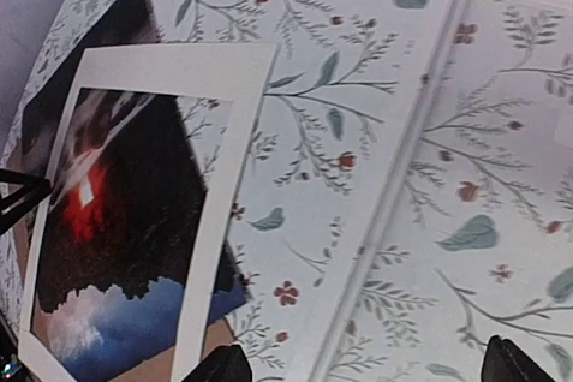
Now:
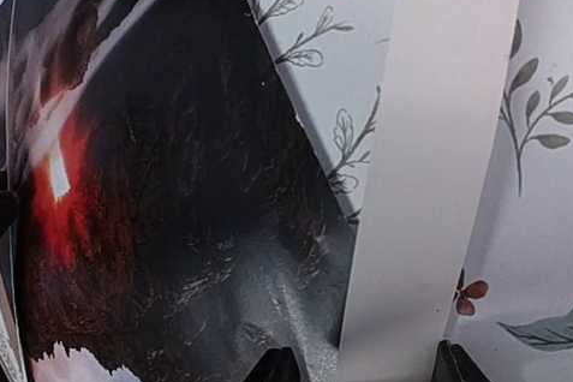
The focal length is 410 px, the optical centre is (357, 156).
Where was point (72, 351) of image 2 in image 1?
[81, 291]
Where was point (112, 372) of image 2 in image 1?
[105, 291]
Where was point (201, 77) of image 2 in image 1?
[160, 143]
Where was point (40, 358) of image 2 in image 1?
[55, 309]
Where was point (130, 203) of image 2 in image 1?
[127, 198]
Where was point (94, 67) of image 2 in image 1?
[110, 138]
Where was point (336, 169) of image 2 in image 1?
[202, 173]
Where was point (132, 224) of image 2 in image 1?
[127, 207]
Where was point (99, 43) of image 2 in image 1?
[113, 126]
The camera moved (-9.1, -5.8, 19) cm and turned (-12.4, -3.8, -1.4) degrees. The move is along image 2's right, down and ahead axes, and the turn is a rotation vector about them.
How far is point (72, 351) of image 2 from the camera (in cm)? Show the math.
In image 1: (81, 291)
Lens distortion: too large to triangulate
Depth: about 17.3 cm
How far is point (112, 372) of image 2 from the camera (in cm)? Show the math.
In image 1: (105, 291)
Lens distortion: too large to triangulate
Depth: about 15.4 cm
